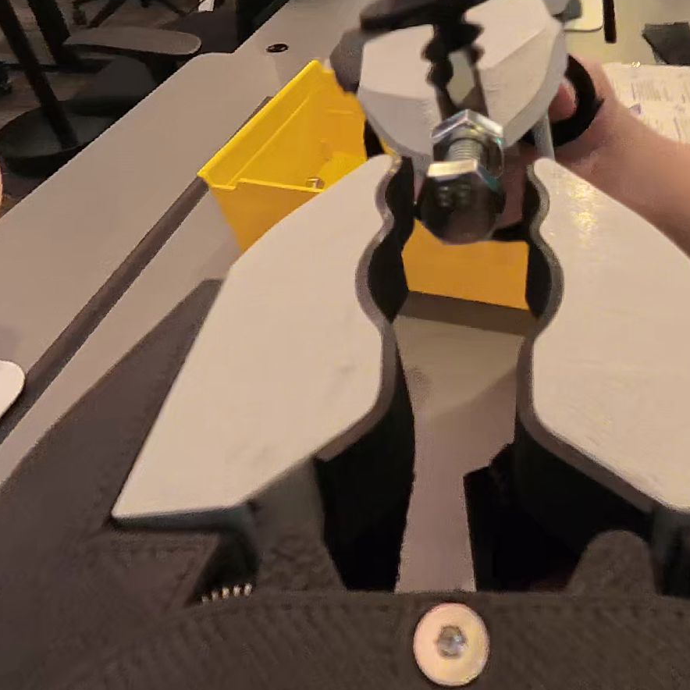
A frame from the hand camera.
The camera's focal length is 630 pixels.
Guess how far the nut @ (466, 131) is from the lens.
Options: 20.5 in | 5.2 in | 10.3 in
5.2 in
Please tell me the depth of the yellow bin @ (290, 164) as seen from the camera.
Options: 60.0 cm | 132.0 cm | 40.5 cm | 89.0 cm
60.0 cm
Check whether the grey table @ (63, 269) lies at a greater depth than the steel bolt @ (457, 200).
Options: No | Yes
Yes
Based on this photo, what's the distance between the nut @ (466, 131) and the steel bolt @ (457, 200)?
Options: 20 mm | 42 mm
20 mm
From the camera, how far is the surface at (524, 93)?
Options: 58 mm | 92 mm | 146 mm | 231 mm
146 mm
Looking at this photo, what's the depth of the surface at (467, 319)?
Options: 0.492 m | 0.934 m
0.492 m
